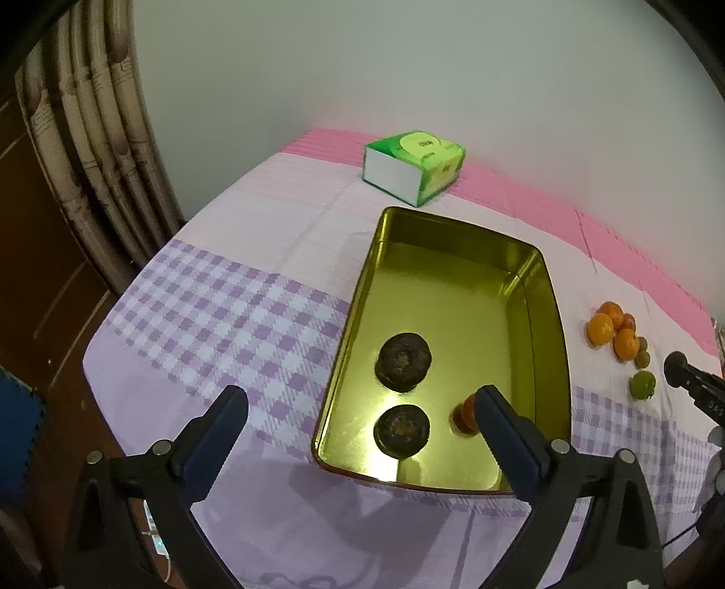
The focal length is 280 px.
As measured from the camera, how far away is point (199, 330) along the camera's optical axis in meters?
0.222

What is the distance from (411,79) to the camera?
0.366 metres

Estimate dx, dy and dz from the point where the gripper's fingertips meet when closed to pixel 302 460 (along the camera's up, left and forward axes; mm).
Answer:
(-71, 41, 41)

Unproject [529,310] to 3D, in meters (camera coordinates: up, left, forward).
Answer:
(-0.001, -0.175, 0.255)

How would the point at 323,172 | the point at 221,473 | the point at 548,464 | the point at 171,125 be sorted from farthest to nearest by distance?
the point at 171,125, the point at 323,172, the point at 221,473, the point at 548,464

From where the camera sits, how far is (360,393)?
0.666 ft

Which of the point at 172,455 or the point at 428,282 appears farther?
the point at 428,282

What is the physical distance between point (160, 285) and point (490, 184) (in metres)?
0.507

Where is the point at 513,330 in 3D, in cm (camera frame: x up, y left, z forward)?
(-2.1, -14.8, 24.3)

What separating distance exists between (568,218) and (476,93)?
278mm

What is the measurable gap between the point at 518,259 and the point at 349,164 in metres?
0.292

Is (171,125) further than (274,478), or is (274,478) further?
(171,125)

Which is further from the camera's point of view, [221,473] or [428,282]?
[428,282]

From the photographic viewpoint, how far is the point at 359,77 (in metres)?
0.389

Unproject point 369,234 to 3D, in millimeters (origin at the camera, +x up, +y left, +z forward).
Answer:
(82, -9, 304)

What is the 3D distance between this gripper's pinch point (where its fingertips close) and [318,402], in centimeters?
8.3

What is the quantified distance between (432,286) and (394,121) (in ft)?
1.249

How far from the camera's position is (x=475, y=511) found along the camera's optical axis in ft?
0.500

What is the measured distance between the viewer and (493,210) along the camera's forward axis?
364 mm

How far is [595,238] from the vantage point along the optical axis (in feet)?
1.205

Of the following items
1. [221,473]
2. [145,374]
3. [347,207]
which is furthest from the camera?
[347,207]

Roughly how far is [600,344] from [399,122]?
0.490m

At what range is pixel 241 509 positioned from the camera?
0.476ft

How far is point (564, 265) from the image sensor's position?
31.3 cm

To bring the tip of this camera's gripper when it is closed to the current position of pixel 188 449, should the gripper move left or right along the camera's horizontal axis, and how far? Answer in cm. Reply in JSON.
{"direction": "left", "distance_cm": 5.0}

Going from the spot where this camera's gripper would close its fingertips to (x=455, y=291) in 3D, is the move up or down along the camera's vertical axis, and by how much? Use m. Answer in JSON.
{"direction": "up", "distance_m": 0.052}

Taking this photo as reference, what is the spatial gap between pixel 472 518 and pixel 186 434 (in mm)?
194
